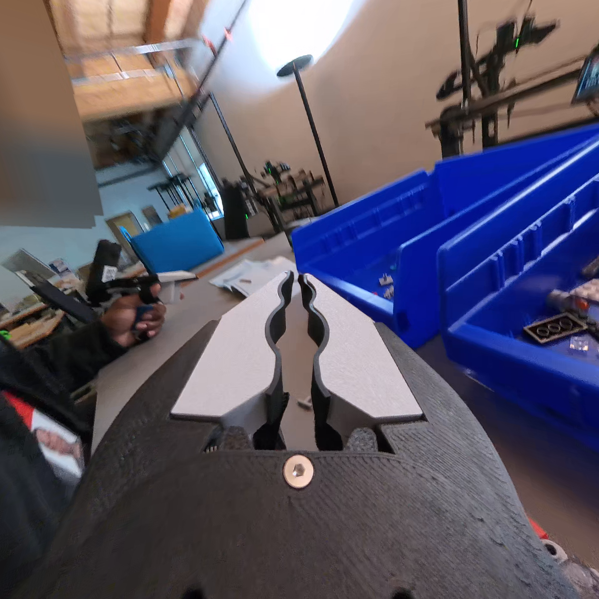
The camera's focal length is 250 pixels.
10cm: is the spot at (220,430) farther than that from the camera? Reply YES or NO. NO
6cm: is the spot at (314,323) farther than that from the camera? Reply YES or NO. YES
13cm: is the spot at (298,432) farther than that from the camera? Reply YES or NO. YES
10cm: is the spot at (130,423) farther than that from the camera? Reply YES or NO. NO
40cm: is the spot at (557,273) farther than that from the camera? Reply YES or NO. NO
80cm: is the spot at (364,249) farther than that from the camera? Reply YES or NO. NO
